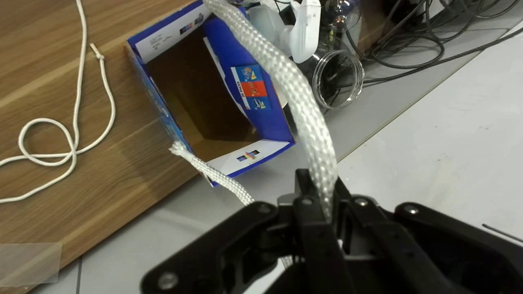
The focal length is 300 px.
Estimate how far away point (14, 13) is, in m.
0.480
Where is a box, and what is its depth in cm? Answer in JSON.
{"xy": [207, 84], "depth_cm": 63.7}
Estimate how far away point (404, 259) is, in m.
0.086
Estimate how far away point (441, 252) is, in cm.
10.8
